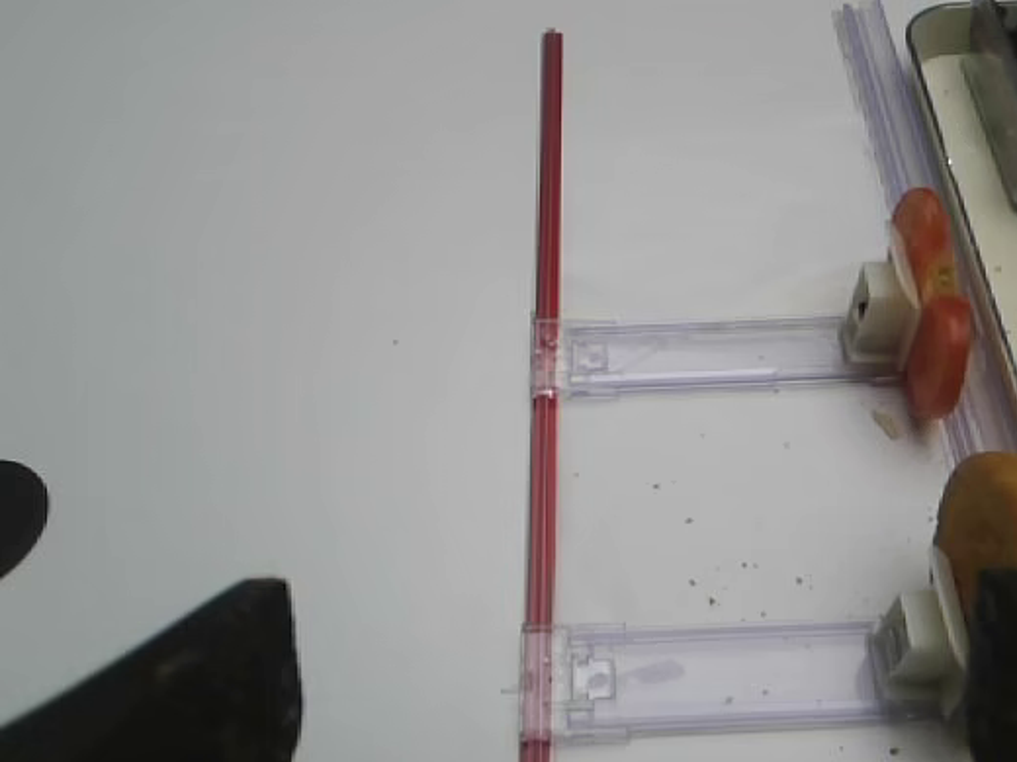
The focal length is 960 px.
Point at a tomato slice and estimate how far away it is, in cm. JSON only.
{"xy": [935, 362], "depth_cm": 34.5}
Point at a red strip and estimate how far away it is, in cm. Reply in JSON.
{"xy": [540, 573], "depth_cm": 35.4}
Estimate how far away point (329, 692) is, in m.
0.33
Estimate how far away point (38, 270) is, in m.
0.44
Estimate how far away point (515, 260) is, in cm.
43.9
